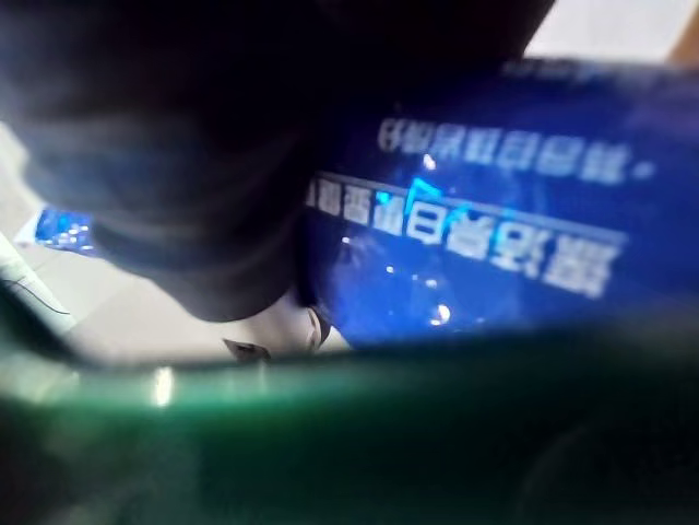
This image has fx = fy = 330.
camera to the surface at column 517, row 30 distance pls
Round it. 2 inches
camera to the surface at column 175, row 208 distance pls
Round it. 2 inches
Check whether the surface at column 654, row 452 lies at a greater depth than the surface at column 232, row 224. Answer yes or no. No
quick check: the surface at column 179, row 219 or the surface at column 666, row 485 closer to cam? The surface at column 666, row 485
How far is the surface at column 232, row 224 from the surface at column 666, row 485? Round it. 3 inches
Does the gap between the lens and the surface at column 23, row 349 exceed 6 inches? Answer yes or no. No
